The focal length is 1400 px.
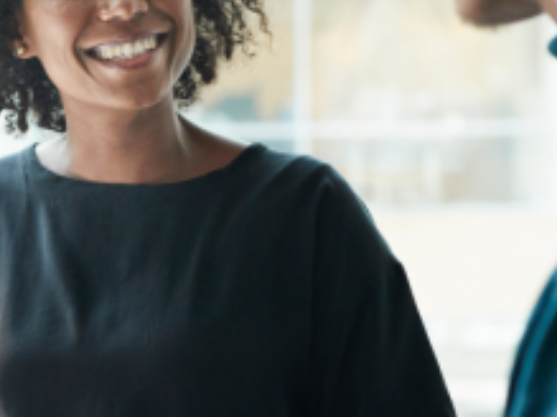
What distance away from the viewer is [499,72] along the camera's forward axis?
757 centimetres

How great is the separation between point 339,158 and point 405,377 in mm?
5606

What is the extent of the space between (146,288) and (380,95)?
5.90 metres

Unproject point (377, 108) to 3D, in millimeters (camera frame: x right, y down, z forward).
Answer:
(500, -513, 7383)

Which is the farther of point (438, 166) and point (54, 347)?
point (438, 166)

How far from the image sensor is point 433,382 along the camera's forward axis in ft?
5.16

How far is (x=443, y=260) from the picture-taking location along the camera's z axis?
7525 millimetres

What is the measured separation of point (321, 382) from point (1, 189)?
468 millimetres

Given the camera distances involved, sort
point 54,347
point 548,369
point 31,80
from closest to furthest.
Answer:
point 548,369
point 54,347
point 31,80

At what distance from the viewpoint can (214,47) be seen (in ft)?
6.48

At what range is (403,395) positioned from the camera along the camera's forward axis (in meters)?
1.55

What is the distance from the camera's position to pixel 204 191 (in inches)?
65.0

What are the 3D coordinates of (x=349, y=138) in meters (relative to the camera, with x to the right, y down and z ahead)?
(0.35, -0.34, 7.10)

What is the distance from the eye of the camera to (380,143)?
7.22 m

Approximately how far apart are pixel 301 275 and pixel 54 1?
1.44ft

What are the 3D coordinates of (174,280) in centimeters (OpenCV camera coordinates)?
(-12, 8, 158)

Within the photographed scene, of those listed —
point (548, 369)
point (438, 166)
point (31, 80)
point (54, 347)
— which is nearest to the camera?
point (548, 369)

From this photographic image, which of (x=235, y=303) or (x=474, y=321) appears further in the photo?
(x=474, y=321)

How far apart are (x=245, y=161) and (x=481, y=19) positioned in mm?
760

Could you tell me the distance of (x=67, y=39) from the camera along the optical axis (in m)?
1.63

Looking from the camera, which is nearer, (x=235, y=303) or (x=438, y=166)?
(x=235, y=303)

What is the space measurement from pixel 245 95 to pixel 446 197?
3.99 feet

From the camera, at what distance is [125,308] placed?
62.1 inches
